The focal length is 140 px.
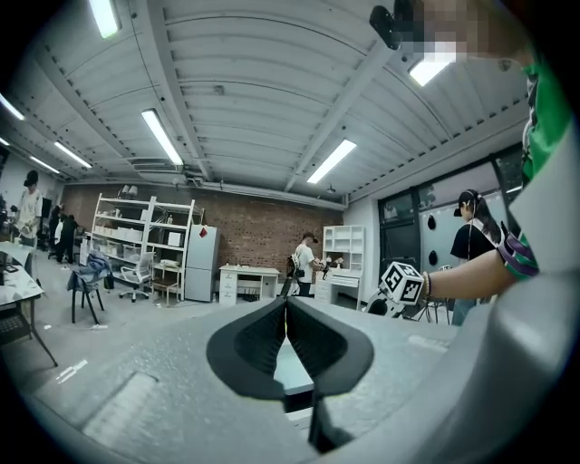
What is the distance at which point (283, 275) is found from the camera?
11.463 ft

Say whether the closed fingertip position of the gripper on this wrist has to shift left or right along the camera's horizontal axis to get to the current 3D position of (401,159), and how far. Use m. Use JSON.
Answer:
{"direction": "right", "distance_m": 2.138}

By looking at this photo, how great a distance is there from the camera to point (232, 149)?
2.249m

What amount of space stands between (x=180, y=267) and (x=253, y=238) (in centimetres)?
178.2

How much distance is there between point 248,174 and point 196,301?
3078 mm

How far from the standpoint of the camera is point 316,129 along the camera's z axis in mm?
1740

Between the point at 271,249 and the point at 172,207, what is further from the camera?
the point at 271,249

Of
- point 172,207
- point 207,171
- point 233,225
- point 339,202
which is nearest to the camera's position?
point 172,207

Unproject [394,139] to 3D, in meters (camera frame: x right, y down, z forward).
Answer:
(1.687, -1.441, 1.602)

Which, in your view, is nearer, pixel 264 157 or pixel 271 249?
pixel 264 157

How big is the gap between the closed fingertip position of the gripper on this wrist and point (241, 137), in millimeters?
2577

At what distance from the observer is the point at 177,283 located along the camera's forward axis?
2.093m

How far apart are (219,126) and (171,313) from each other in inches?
122.01

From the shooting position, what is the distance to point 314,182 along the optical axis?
103.08 inches

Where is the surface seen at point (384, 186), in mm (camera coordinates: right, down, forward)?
(2172, -986, 2627)

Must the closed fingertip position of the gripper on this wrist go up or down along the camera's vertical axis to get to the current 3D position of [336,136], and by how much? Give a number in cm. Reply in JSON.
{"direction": "up", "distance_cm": 151.4}

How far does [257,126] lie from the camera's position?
1.753 metres

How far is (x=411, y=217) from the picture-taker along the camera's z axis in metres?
2.378

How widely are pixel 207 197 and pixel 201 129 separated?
1806 mm

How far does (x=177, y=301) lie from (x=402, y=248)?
4890 millimetres

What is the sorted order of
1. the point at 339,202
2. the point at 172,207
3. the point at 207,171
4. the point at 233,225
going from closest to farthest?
the point at 172,207, the point at 207,171, the point at 233,225, the point at 339,202

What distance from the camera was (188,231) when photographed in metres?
2.400

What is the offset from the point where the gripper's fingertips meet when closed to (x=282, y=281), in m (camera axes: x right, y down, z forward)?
(-0.152, 1.296, 3.363)

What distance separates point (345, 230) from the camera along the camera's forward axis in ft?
11.008

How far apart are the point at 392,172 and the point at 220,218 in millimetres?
4137

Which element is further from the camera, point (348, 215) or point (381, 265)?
point (348, 215)

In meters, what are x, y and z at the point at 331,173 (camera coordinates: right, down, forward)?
(0.967, -1.263, 2.852)
